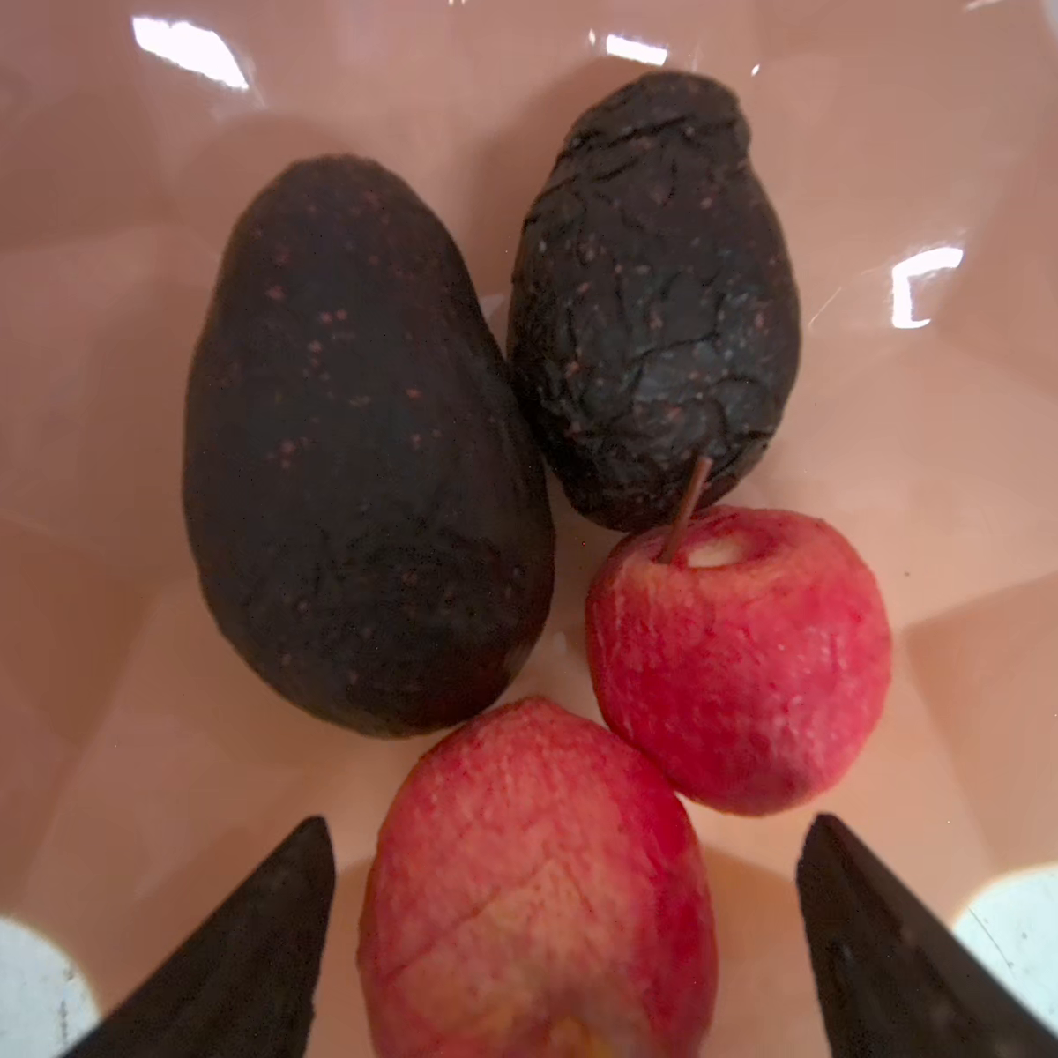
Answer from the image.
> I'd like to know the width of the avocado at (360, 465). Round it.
Roughly 0.06m
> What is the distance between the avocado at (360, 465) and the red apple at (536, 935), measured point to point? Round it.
Roughly 0.07m
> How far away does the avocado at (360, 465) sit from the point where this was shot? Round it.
Roughly 0.09m
